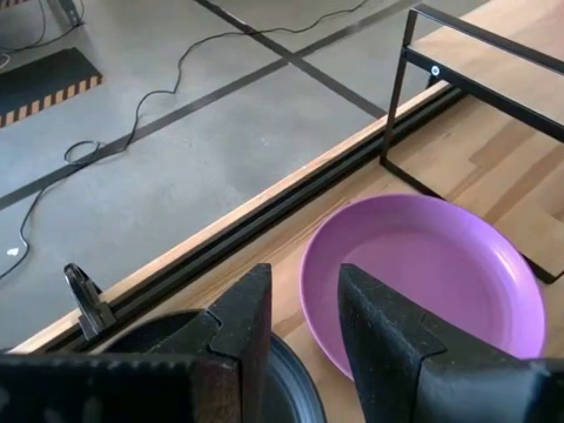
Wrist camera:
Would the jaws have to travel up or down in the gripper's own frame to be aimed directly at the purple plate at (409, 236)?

Down

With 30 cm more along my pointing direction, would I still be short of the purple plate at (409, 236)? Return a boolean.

False

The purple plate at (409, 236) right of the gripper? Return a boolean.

True

